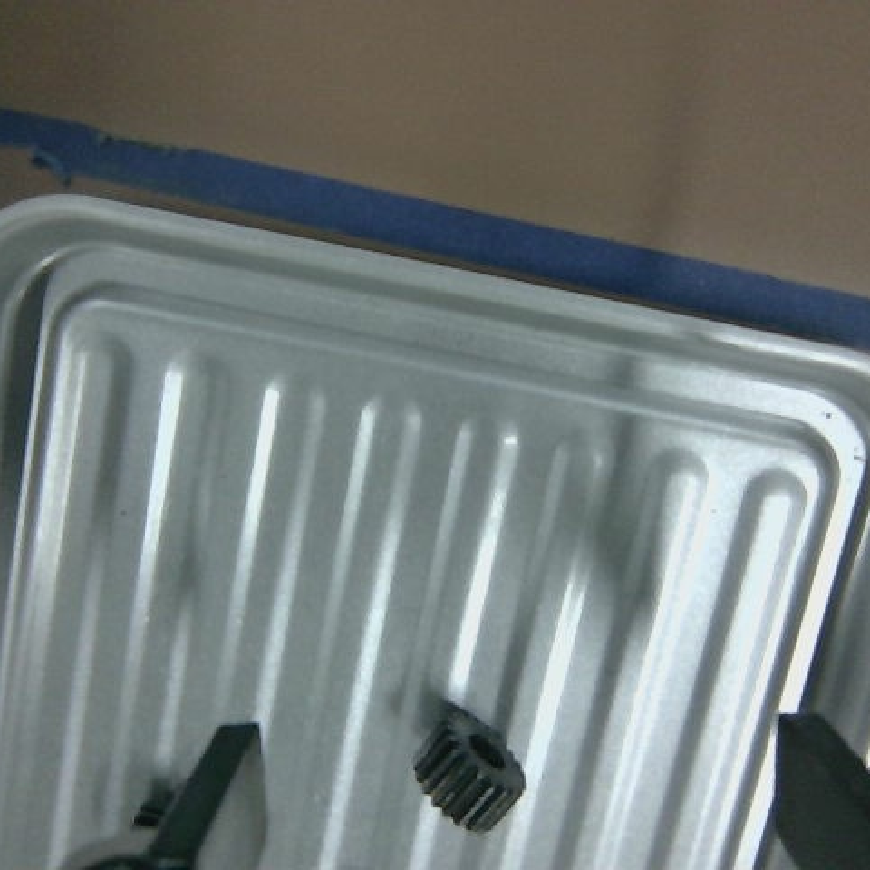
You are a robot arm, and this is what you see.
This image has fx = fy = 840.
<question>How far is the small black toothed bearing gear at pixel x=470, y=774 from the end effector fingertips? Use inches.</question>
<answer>0.6 inches</answer>
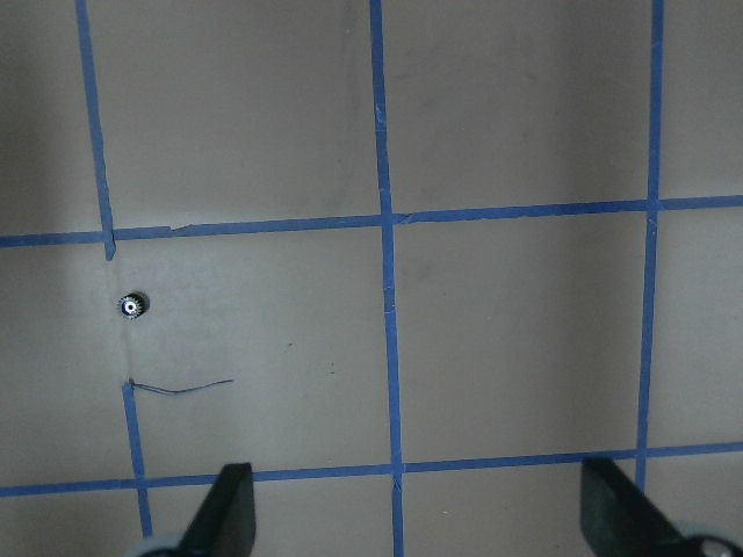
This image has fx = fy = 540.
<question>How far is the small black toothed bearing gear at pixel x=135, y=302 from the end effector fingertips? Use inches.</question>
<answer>15.6 inches</answer>
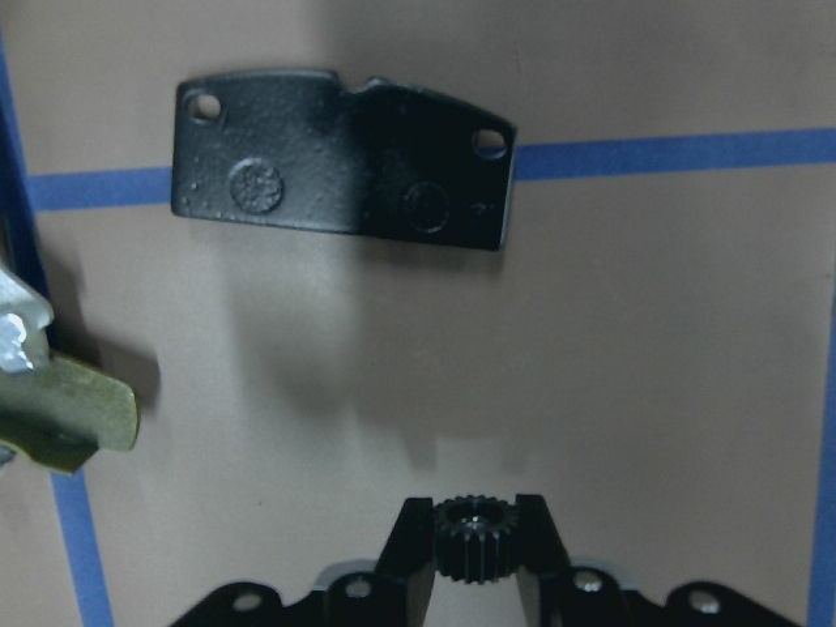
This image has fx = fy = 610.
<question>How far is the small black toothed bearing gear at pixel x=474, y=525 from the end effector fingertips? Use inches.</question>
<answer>1.0 inches</answer>
